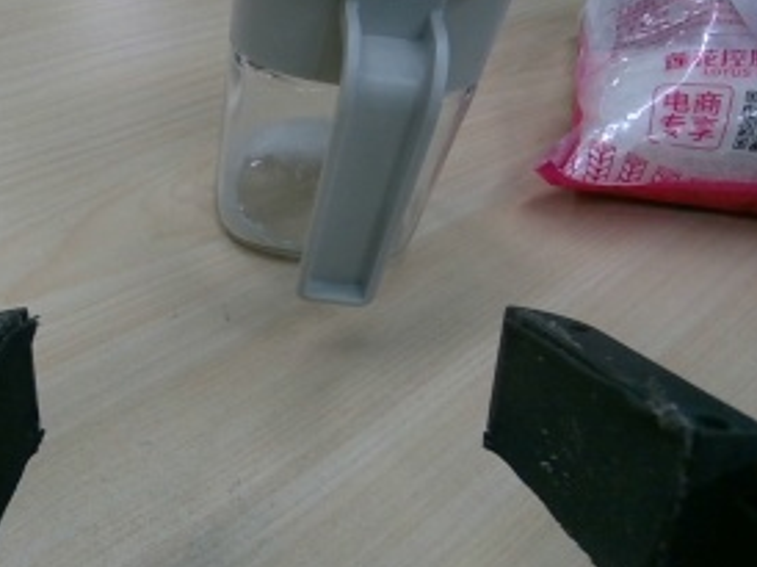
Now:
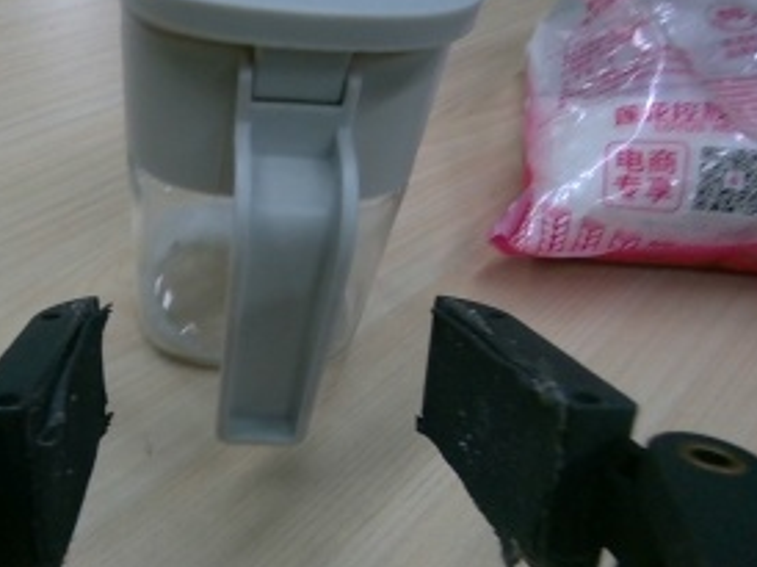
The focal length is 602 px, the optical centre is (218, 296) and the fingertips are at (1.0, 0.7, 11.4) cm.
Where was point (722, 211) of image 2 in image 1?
out of view
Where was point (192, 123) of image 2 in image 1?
[298, 8]
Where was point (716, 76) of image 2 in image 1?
out of view
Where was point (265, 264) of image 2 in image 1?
[362, 128]
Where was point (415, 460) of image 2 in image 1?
[464, 343]
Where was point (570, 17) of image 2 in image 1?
out of view
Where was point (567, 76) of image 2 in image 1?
[622, 28]
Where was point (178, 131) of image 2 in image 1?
[284, 17]
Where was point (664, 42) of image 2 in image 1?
out of view
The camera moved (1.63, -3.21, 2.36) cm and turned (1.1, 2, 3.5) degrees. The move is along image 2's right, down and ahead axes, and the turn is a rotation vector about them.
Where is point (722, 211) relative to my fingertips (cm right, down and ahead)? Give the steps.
Match in image 1: out of view, so can't triangulate
Estimated depth ≈ 20.5 cm
Right of the camera ≈ 17.4 cm
Down from the camera ≈ -2.9 cm
Offset = (right, down, depth) - fingertips = (17.4, -2.9, 20.5) - (1.0, 0.7, 11.4) = (16.4, -3.6, 9.1) cm
Between the fingers? no
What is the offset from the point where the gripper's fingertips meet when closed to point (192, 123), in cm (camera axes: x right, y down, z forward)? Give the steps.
Match in image 1: (298, 8)
Lens distortion: small
With the camera's turn undone = (298, 8) rotated by (-1.1, -2, -3.5) degrees = (259, 19)
Disparity in y = 19 - 123 = -104 px
Pixels from centre = 19 - 296 = -277 px
Depth = (focal length × move down - pixels from centre × move ahead) / disparity = (602 × (-3.21) - (-277) × 2.36) / (-104) = (-1932.42 - (-653.72)) / (-104) = -1278.7 / (-104) = 12.3 cm
Right of the camera = (x - centre x) × depth / focal length = (192 - 218) × 12.3 / 602 = -0.5 cm
Down from the camera = (y - centre y) × depth / focal length = (123 - 296) × 12.3 / 602 = -3.5 cm
Offset = (right, down, depth) - fingertips = (-0.5, -3.5, 12.3) - (1.0, 0.7, 11.4) = (-1.5, -4.2, 0.9) cm
Between the fingers? no
